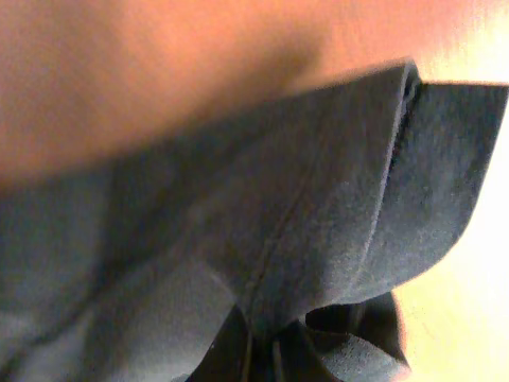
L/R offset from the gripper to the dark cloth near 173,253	Left by 5.7 cm.
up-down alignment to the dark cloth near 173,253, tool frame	Down by 5.8 cm.
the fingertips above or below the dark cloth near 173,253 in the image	Below.
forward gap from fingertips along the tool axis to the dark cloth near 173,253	11.2 cm.
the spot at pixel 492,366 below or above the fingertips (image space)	Below.
